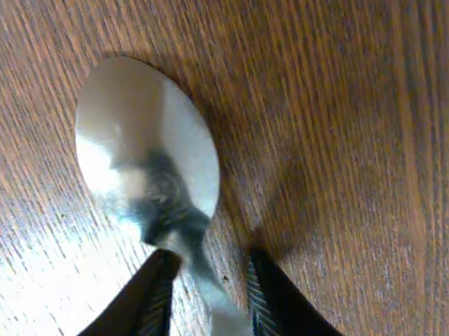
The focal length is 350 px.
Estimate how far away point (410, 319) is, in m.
0.104
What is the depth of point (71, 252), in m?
0.097
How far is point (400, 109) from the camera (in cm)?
8.0
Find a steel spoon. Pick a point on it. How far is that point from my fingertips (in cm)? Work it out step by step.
Where the fingertips would meet: at (208, 267), depth ~ 9.5 cm
Steel spoon: at (149, 169), depth ~ 8.3 cm
Ahead = object depth - fingertip depth = 8.3 - 9.5 = -1.2 cm
Right of the fingertips ~ -1.4 cm
Down from the fingertips ~ -2.8 cm
Straight-line distance = sqrt(ahead**2 + right**2 + down**2) = sqrt((-1.2)**2 + (-1.4)**2 + (-2.8)**2) = 3.4 cm
